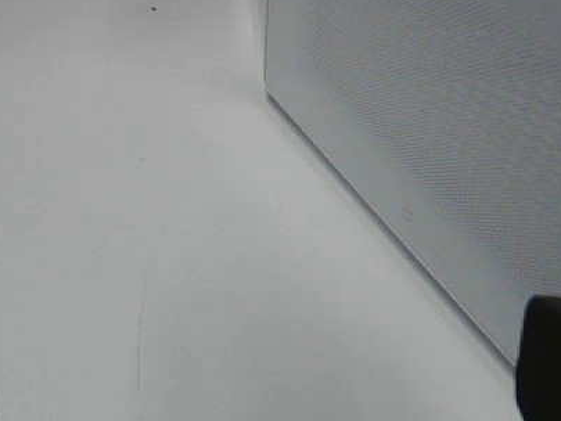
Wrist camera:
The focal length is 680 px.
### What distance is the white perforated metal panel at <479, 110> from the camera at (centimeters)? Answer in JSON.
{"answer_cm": 33.9}

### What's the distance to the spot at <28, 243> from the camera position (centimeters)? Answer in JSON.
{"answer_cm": 44.3}

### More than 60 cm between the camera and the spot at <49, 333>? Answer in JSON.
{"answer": false}

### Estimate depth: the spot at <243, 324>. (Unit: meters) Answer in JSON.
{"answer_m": 0.408}

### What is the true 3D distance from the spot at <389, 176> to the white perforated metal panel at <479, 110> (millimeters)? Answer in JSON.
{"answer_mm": 103}

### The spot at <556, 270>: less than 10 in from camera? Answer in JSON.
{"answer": false}

